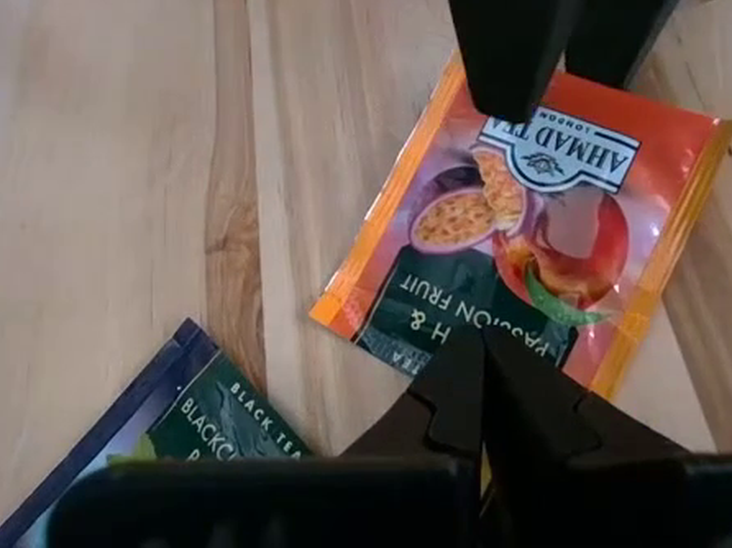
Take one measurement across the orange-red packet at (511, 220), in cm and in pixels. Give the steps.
True size ≈ 6.6 cm
Edges: (394, 167), (660, 288)
Apparent size = √((660 − 394)² + (288 − 167)²) = 292 px
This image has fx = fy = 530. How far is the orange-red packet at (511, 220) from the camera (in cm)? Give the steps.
Depth = focal length × true size ÷ apparent size = 530 × 6.6 ÷ 292 = 12.0 cm
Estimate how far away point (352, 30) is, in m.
0.154
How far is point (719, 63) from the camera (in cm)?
12.4
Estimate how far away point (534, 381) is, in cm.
7.7
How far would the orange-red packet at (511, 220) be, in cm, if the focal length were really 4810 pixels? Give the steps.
Depth = focal length × true size ÷ apparent size = 4810 × 6.6 ÷ 292 = 108.7 cm
